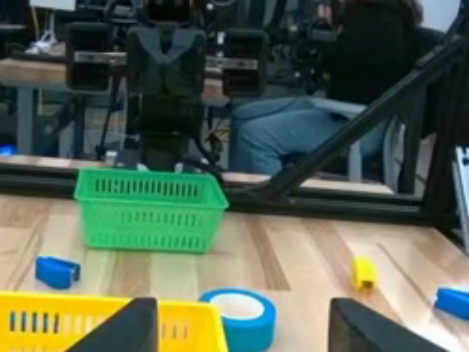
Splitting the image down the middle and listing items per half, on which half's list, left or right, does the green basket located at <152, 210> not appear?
right
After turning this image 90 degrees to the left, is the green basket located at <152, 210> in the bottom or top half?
bottom
